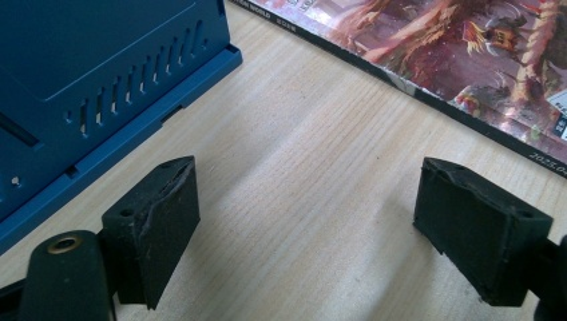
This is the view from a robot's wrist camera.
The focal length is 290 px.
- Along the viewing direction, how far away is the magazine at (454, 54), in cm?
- Around 12.8 centimeters.
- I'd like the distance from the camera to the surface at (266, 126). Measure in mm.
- The camera is 119 millimeters from the surface at (266, 126).
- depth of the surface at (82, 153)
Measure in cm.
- The camera is 10.6 centimeters from the surface at (82, 153).
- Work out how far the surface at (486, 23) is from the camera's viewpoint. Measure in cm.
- It's 13.7 centimeters away.
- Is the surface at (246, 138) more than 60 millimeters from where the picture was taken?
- yep
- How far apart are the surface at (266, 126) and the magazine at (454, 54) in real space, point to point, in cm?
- Somewhere around 9.0 centimeters.
